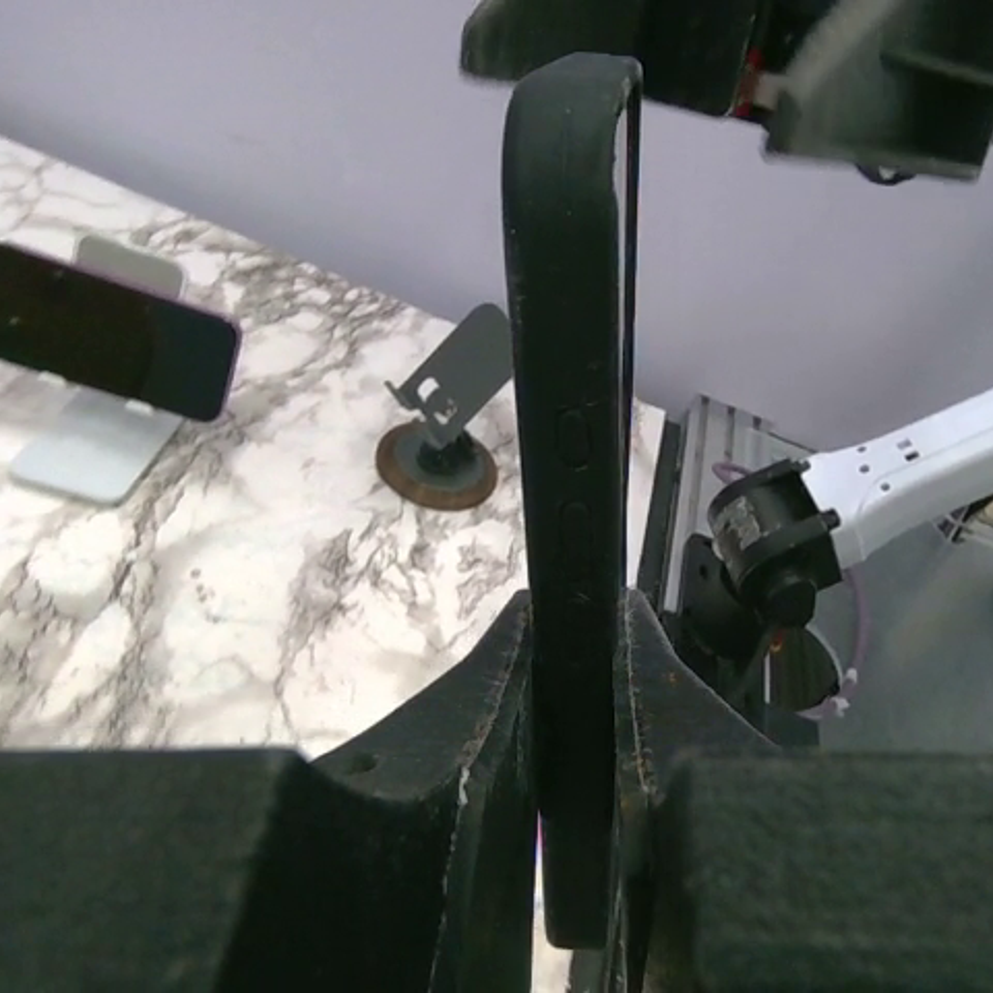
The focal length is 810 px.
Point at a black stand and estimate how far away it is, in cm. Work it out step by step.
Position in the image: (431, 460)
Edge pixels: (431, 506), (454, 330)
Size in pixels = √((454 − 431)² + (506 − 330)²) = 177 px
Physical size ≈ 13.0 cm
Depth = focal length × physical size ÷ size in pixels = 810 × 13.0 ÷ 177 = 59.5 cm
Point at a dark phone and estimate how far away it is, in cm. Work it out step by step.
Position in the image: (48, 315)
Edge pixels: (85, 385), (118, 283)
Size in pixels = √((118 − 85)² + (385 − 283)²) = 107 px
Physical size ≈ 6.7 cm
Depth = focal length × physical size ÷ size in pixels = 810 × 6.7 ÷ 107 = 50.7 cm
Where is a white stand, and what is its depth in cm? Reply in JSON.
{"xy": [104, 439], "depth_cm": 52.4}
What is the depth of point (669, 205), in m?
0.719
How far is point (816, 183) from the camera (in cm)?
69.1
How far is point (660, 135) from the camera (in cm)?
68.2
